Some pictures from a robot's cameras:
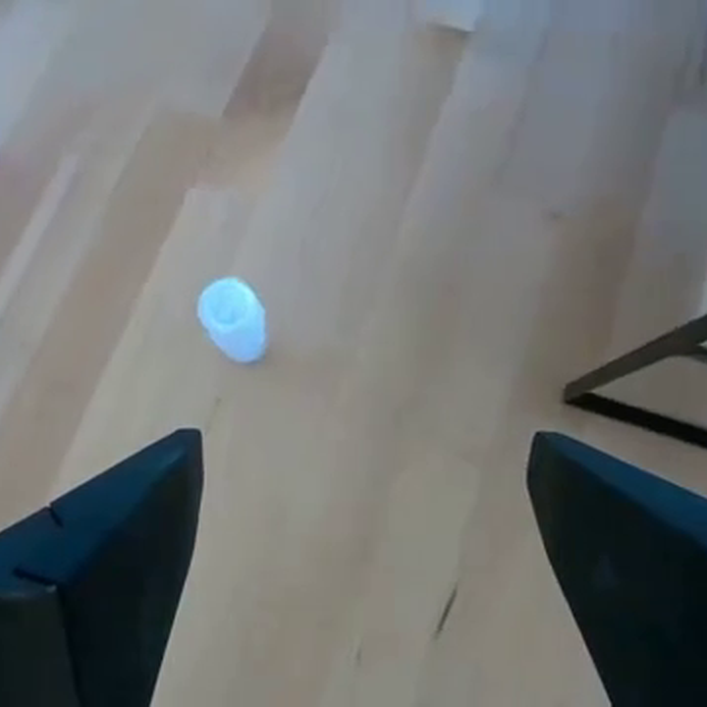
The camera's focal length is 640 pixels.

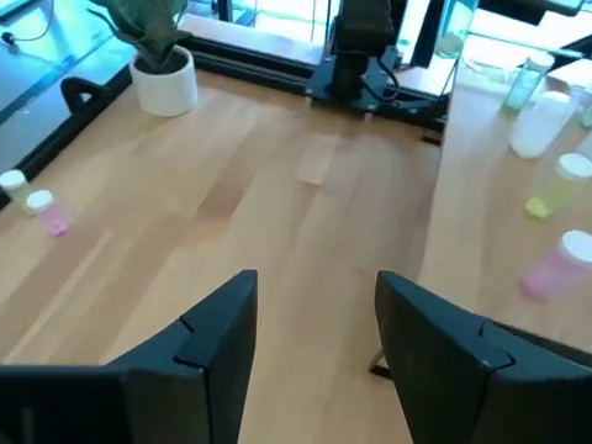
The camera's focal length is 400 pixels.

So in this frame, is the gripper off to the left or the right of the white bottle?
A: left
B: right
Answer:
A
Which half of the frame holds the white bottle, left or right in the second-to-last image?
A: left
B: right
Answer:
A
